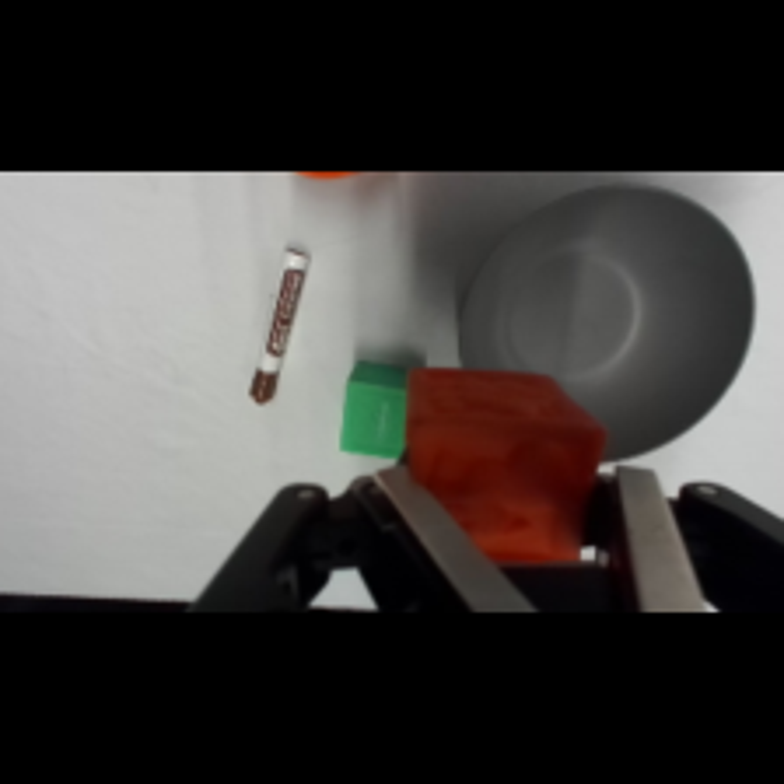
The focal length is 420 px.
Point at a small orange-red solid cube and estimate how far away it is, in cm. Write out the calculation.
Location: (509, 460)
Opposite edges: (411, 467), (596, 467)
Apparent size = 596 - 411 = 185 px
Actual size ≈ 4.9 cm
Depth = focal length * actual size / apparent size = 420 * 4.9 / 185 = 11.1 cm
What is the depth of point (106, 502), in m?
0.40
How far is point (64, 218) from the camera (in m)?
0.32
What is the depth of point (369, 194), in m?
0.30
